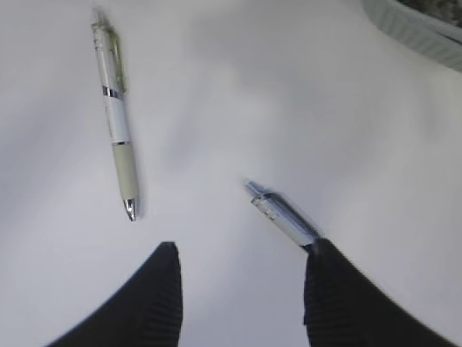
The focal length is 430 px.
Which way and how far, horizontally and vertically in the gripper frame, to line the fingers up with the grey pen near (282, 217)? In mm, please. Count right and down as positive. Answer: [+30, +75]
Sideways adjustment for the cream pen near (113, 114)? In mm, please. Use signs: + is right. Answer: -84
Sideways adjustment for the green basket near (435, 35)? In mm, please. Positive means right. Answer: +87
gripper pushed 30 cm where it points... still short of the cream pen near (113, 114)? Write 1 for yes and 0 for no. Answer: 0
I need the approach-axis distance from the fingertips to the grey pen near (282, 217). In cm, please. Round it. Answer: 14
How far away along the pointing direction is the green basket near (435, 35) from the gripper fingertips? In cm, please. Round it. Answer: 9
